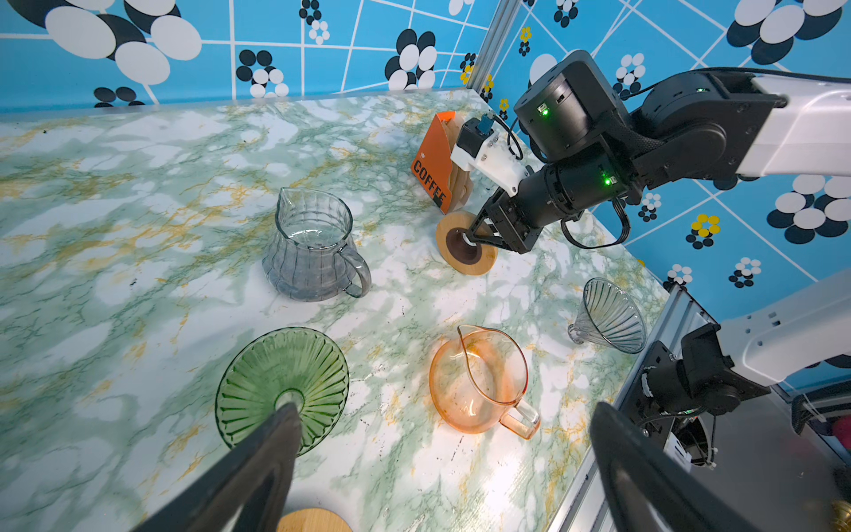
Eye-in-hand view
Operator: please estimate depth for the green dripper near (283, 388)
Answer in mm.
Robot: about 297 mm
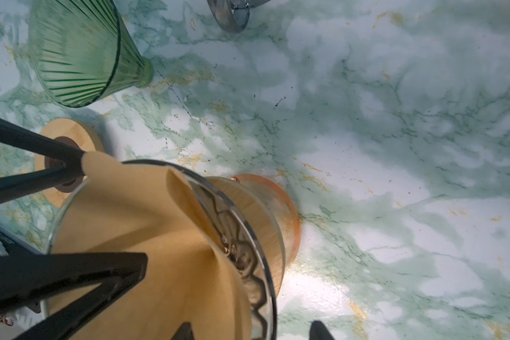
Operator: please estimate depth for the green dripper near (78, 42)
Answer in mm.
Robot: about 227 mm
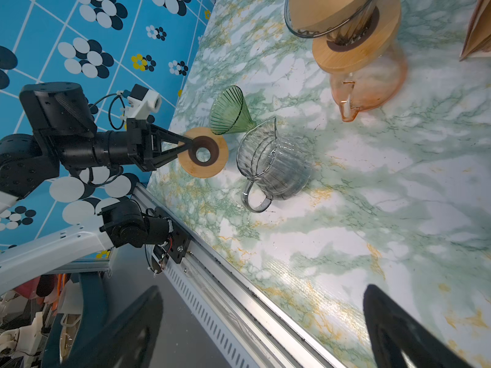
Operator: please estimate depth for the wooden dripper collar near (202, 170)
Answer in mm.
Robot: about 412 mm
